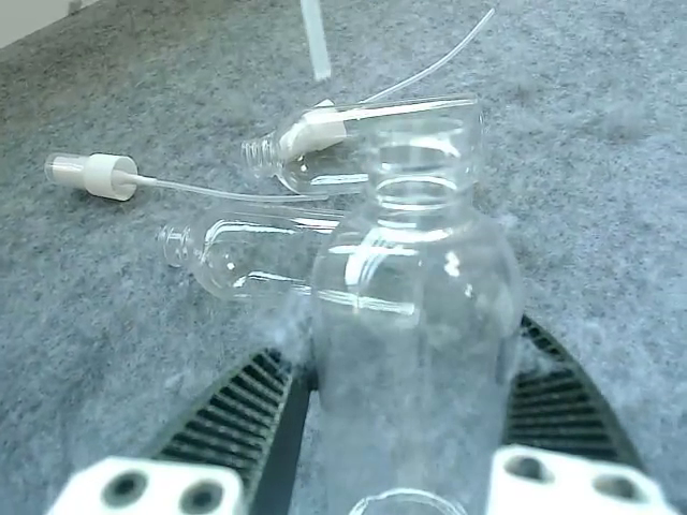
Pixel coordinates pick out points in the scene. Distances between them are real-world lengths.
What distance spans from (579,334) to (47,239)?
24.9 cm

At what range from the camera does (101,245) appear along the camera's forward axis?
0.239 m

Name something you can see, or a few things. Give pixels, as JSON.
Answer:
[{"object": "bottle", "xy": [413, 322]}]

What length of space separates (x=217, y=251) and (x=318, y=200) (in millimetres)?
55

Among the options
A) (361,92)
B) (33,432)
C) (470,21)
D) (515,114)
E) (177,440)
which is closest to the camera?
(177,440)

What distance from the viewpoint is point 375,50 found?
31.4 cm

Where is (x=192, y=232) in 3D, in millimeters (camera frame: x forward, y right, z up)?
(237, -74, 12)

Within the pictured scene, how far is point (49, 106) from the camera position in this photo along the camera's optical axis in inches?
12.44

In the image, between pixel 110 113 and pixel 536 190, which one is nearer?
pixel 536 190

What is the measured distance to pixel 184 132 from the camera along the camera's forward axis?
11.19 inches

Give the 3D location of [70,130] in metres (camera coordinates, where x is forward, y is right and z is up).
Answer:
(0.298, -0.167, 0.078)

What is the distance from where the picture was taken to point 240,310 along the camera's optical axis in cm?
20.9

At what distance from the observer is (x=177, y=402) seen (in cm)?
18.7

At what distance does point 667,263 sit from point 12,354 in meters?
0.277

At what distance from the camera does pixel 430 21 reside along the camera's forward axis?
32.7cm

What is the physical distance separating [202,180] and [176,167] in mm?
20

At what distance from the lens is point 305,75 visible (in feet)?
1.002

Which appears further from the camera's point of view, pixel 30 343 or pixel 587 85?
pixel 587 85
